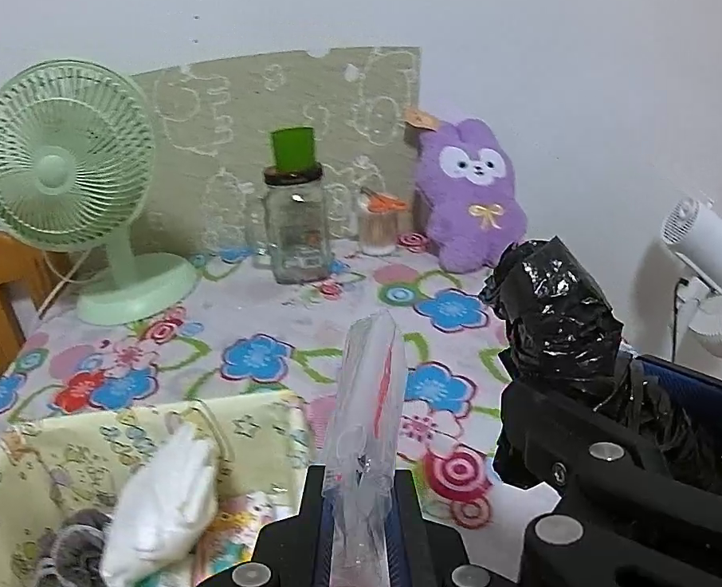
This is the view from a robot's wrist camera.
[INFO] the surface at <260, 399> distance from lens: 10.7 inches.
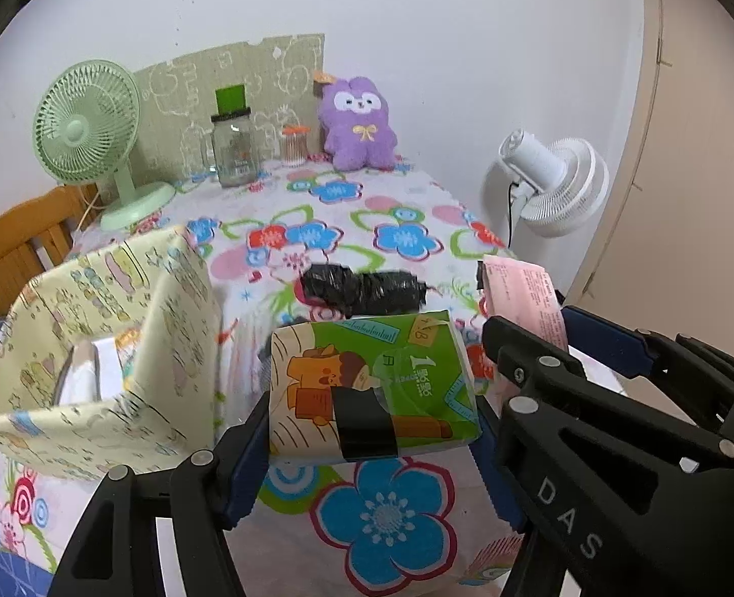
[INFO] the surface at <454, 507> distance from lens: 6.0 inches.
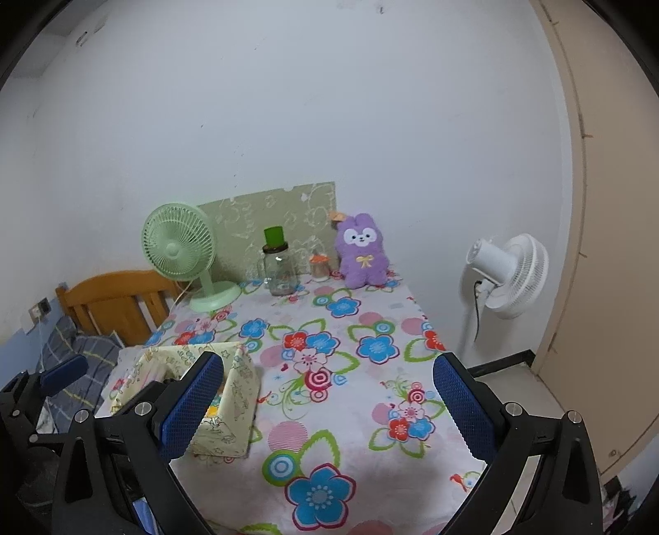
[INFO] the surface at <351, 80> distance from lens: 22.9 inches.
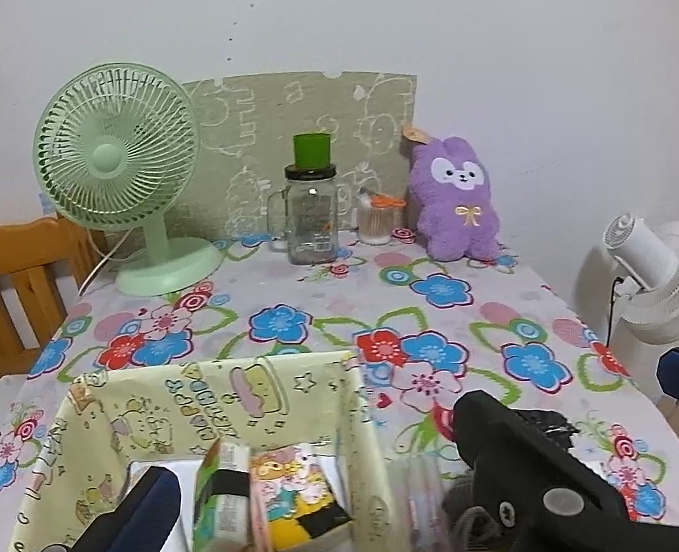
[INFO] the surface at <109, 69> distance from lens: 14.4 inches.
